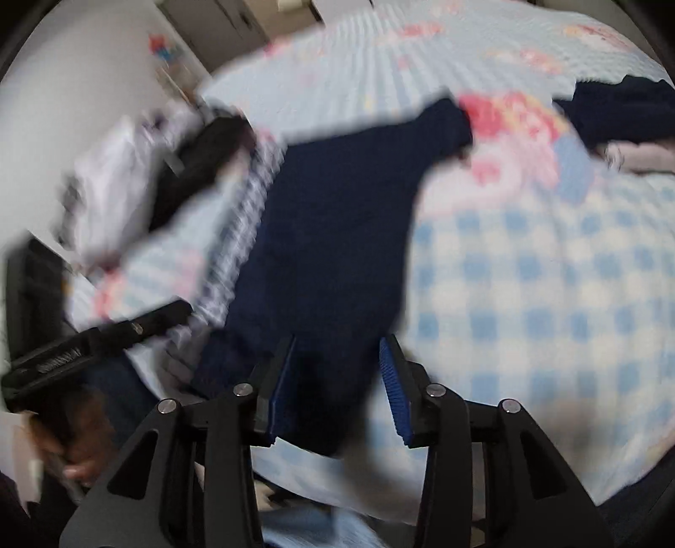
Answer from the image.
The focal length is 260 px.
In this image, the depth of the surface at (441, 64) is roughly 0.270 metres.
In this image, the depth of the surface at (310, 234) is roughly 0.173 metres.
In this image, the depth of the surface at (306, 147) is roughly 0.232 metres.
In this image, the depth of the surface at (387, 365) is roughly 0.100 metres.
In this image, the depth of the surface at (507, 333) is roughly 0.090 metres.
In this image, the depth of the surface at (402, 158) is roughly 0.174 metres.
